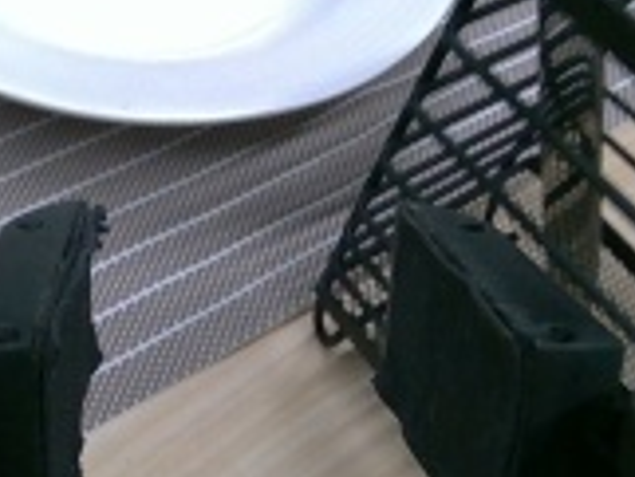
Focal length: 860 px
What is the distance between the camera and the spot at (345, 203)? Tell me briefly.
Roughly 260 mm.
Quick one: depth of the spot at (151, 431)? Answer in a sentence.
The spot at (151, 431) sits about 206 mm away.
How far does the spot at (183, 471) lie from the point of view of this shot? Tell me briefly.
About 204 mm.
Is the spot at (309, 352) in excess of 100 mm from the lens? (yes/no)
yes
